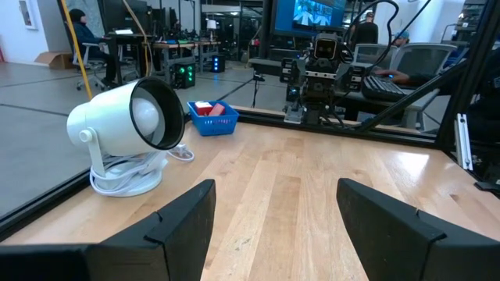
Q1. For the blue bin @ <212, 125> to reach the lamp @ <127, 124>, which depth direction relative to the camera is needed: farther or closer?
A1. closer

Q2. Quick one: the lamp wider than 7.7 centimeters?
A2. Yes.

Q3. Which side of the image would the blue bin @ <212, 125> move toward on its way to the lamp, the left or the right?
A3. left

